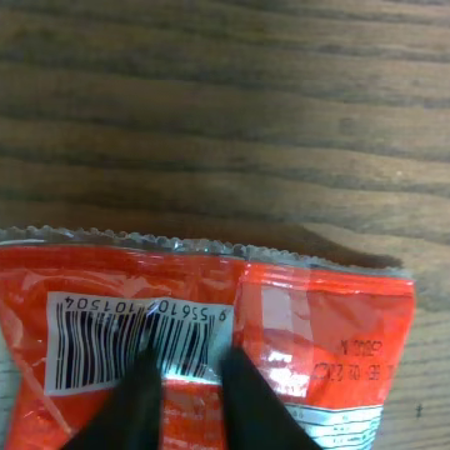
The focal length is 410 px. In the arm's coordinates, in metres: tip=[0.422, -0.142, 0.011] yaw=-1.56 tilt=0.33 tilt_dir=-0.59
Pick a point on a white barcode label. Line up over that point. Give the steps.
White barcode label: pixel (104, 329)
Where the gripper would land: (182, 369)
Error right in the image ≈ -0.018 m
Error up in the image ≈ 0.010 m
Image right, in the arm's axes = (cos(yaw), sin(yaw)) = (cos(-1.56), sin(-1.56)) = (0.011, -1.000)
Image up, in the arm's axes = (-sin(yaw), cos(yaw)) = (1.000, 0.011)
Move = error right × image right + error up × image up = -0.018 × (0.011, -1.000) + 0.010 × (1.000, 0.011) = (0.010, 0.018) m
Goal = tip + move = (0.422, -0.142) + (0.010, 0.018) = (0.432, -0.124) m
Distance to move = √(0.010² + 0.018²) = 0.021 m
Already lined up (within 0.02 m)? 0.021 ≥ 0.02, so no
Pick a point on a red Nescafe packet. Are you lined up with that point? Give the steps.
Red Nescafe packet: pixel (104, 293)
Where the gripper would land: (182, 369)
Error right in the image ≈ -0.018 m
Error up in the image ≈ 0.018 m
Image right, in the arm's axes = (cos(yaw), sin(yaw)) = (cos(-1.56), sin(-1.56)) = (0.011, -1.000)
Image up, in the arm's axes = (-sin(yaw), cos(yaw)) = (1.000, 0.011)
Move = error right × image right + error up × image up = -0.018 × (0.011, -1.000) + 0.018 × (1.000, 0.011) = (0.018, 0.018) m
Goal = tip + move = (0.422, -0.142) + (0.018, 0.018) = (0.440, -0.124) m
Distance to move = √(0.018² + 0.018²) = 0.025 m
Lined up (within 0.02 m)? 0.025 ≥ 0.02, so no
